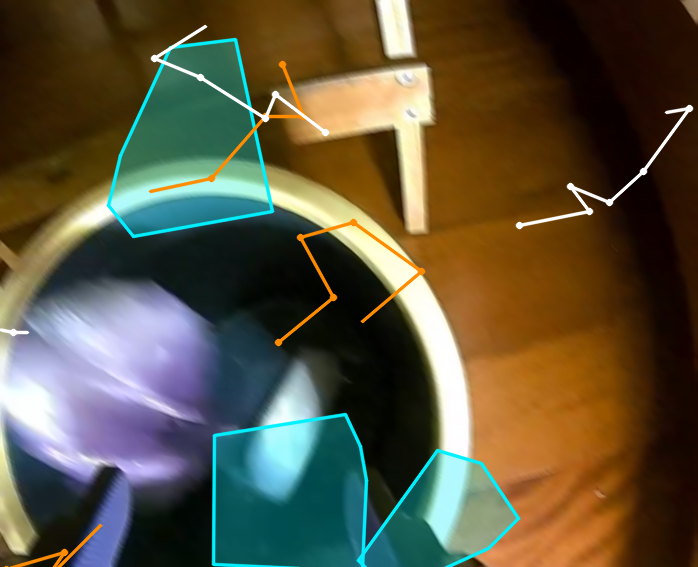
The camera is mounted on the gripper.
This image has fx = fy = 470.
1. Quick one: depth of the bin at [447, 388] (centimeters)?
16.3 centimetres
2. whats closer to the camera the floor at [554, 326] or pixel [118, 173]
Pixel [118, 173]
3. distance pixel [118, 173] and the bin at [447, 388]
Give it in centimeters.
26.8 centimetres
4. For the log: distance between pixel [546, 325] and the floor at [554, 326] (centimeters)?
0.9 centimetres
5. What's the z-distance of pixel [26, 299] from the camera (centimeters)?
17.8 centimetres
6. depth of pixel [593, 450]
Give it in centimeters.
37.9 centimetres
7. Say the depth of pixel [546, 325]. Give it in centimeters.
40.1 centimetres
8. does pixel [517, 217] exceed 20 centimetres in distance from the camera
Yes
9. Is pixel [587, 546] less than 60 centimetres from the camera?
Yes
